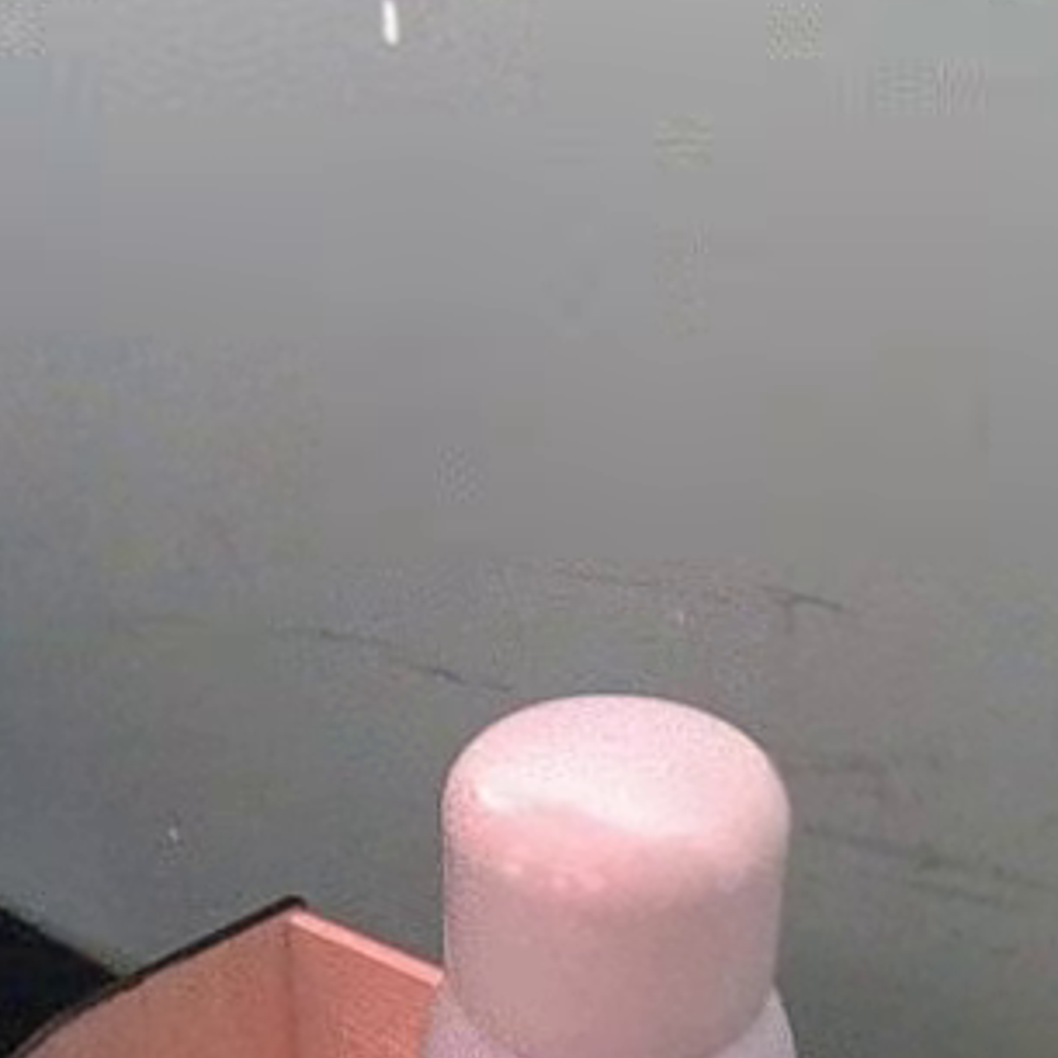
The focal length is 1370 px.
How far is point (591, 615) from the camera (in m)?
0.38
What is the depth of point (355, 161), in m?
0.39
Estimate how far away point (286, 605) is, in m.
0.47
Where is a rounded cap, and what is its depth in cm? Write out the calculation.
Pixel: (619, 827)
Opposite edges: (445, 886), (782, 886)
Size in pixels = 782 − 445 = 337 px
True size ≈ 3.1 cm
Depth = focal length × true size ÷ size in pixels = 1370 × 3.1 ÷ 337 = 12.6 cm
